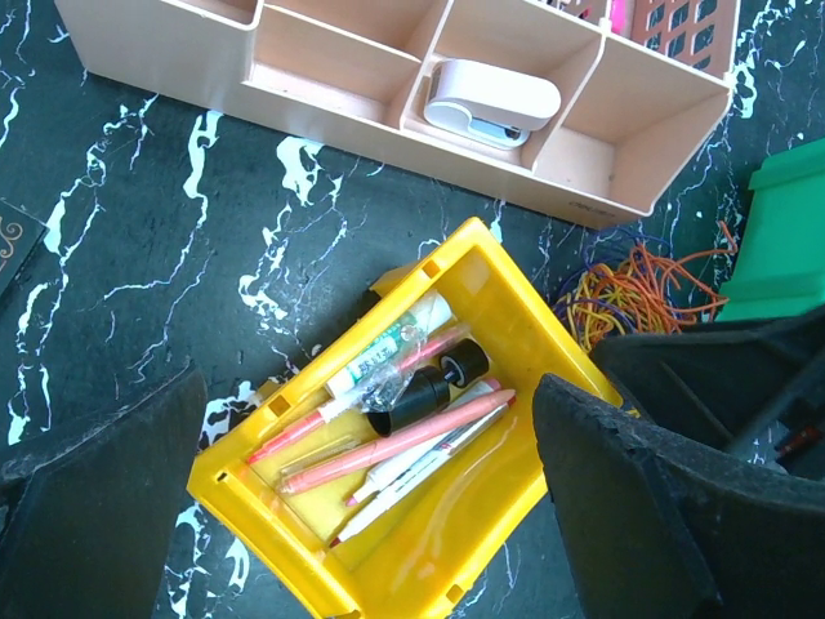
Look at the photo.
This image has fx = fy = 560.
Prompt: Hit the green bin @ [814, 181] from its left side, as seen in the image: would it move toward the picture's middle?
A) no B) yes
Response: A

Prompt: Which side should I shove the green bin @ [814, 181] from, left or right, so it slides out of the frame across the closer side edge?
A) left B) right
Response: A

